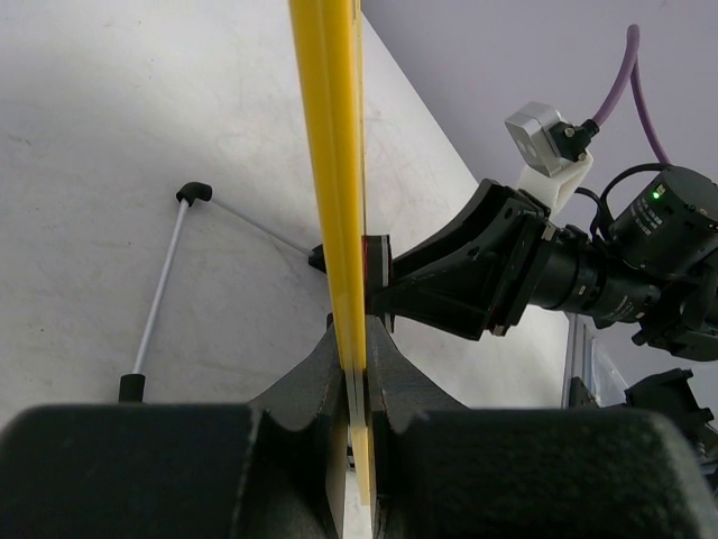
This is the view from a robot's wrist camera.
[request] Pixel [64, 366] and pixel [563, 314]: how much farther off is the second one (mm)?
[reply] 591mm.
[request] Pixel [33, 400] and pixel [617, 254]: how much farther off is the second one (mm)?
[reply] 122mm.
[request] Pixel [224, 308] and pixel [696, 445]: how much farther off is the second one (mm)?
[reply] 183mm.
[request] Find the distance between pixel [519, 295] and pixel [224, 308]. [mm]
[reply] 192mm.
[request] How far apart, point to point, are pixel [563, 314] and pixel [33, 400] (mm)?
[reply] 785mm.
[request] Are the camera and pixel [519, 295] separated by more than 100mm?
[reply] Yes.
